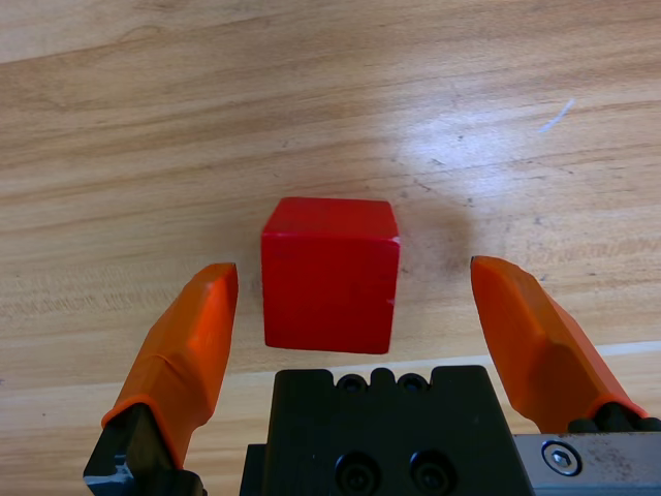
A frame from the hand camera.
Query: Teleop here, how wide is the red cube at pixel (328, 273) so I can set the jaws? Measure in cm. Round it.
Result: 4cm
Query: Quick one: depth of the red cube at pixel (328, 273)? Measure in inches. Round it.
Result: 4in
